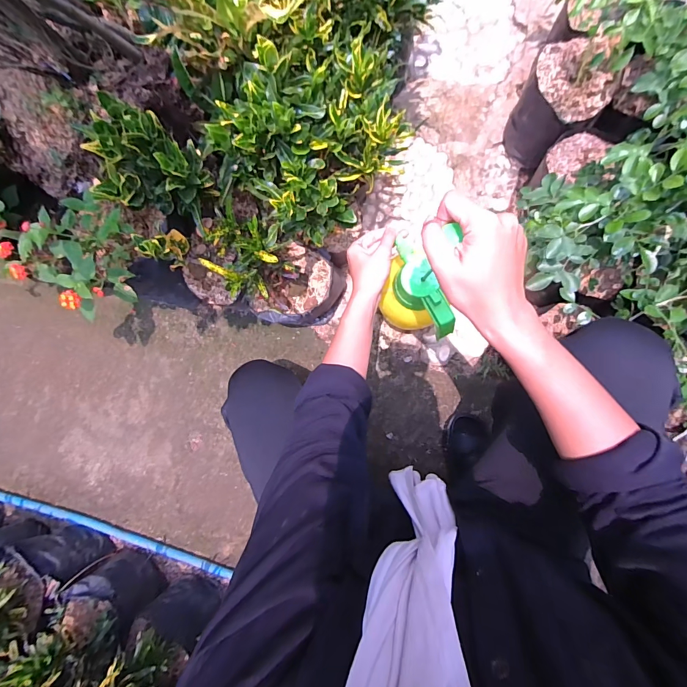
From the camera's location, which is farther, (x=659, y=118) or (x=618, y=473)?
(x=659, y=118)

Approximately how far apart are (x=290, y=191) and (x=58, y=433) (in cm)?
77.4

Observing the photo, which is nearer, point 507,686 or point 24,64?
point 507,686

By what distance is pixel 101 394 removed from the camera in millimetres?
792

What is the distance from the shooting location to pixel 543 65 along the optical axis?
61.6cm

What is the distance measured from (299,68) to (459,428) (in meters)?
0.649

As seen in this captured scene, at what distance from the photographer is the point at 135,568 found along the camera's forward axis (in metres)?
0.728

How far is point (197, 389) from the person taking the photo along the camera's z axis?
781mm

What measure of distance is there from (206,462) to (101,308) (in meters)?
0.416

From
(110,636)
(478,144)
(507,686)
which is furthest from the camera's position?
(478,144)

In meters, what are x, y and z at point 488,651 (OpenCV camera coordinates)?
(0.094, 0.198, 0.229)

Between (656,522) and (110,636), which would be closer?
(656,522)

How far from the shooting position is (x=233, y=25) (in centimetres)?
40.8

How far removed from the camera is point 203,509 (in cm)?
77.2

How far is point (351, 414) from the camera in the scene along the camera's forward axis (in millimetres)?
387

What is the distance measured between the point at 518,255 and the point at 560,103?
1.694ft

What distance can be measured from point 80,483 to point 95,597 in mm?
247

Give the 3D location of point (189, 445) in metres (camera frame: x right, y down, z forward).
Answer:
(-0.336, 0.224, 0.775)

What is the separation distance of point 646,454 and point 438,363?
0.478 m

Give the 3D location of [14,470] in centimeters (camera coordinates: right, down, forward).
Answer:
(-74.3, 28.8, 80.2)

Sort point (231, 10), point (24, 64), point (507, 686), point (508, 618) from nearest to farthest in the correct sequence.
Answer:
point (507, 686)
point (508, 618)
point (231, 10)
point (24, 64)

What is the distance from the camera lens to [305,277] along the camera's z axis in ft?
2.139

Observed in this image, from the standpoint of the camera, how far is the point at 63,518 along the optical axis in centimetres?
77.9
